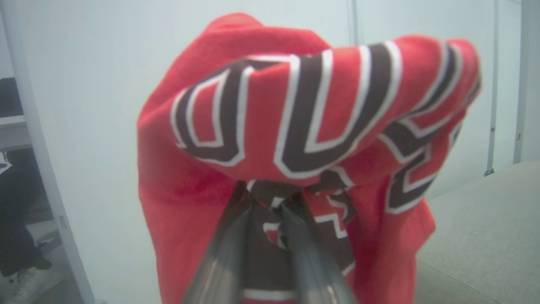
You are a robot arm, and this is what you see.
**Question:** Depth of the surface at (x=481, y=146) from the viewer, in mm?
**Answer:** 1105 millimetres

**Question:** Taking 800 millimetres as the threshold, is the surface at (x=97, y=281) beyond it from the camera?
**Answer:** no

**Question:** How long would a straight line from the surface at (x=97, y=281) to the surface at (x=88, y=211) be, in mm?
**Answer:** 191 millimetres

**Question:** Determine whether the surface at (x=498, y=149) or the surface at (x=471, y=243) is closer to the camera.
**Answer:** the surface at (x=471, y=243)

